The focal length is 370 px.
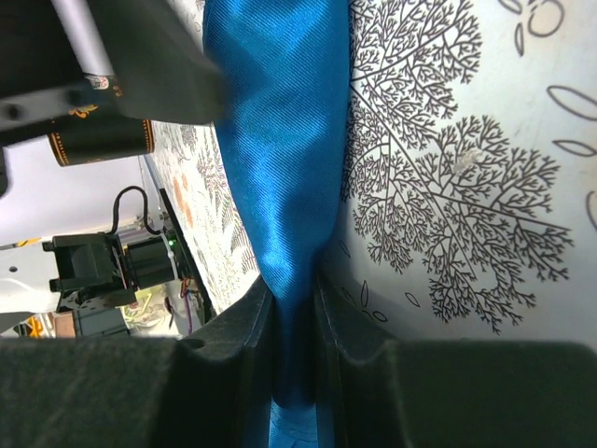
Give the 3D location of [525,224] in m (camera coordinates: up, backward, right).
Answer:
(0.001, -0.071, 0.044)

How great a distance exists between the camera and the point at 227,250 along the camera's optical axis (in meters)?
0.28

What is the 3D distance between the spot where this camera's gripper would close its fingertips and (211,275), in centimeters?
22.4

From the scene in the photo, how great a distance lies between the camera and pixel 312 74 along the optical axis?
0.10 meters

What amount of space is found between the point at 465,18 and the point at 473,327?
0.07m

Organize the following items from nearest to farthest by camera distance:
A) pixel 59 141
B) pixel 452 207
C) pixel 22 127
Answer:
pixel 452 207
pixel 22 127
pixel 59 141

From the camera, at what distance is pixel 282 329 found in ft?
0.38

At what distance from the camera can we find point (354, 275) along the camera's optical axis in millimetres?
130

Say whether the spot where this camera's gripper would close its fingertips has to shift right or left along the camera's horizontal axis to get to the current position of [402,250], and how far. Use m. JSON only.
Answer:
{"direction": "right", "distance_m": 0.031}

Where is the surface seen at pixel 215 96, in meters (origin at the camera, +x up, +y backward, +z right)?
(0.030, -0.083, -0.019)

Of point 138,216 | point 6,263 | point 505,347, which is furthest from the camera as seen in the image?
point 138,216

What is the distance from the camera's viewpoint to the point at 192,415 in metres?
0.04

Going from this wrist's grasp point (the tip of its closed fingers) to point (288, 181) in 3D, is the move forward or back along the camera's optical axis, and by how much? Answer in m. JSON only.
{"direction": "back", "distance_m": 0.042}

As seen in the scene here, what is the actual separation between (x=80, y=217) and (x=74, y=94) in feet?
2.35

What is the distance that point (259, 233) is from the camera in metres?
0.12

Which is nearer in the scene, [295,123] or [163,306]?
[295,123]

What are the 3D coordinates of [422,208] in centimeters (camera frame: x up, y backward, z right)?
(0.5, -9.4, 3.1)

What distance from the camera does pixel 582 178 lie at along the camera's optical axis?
60 mm

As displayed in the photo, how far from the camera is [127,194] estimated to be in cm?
76.2

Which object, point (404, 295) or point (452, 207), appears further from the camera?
point (404, 295)

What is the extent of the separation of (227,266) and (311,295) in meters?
0.18

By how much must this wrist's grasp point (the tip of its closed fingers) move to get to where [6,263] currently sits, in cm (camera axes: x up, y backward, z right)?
(-1.6, -20.7, -28.6)

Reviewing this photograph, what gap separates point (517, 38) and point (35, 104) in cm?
14.8

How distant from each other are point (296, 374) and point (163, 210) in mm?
446

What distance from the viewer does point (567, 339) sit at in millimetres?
69

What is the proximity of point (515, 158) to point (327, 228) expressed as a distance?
62 mm
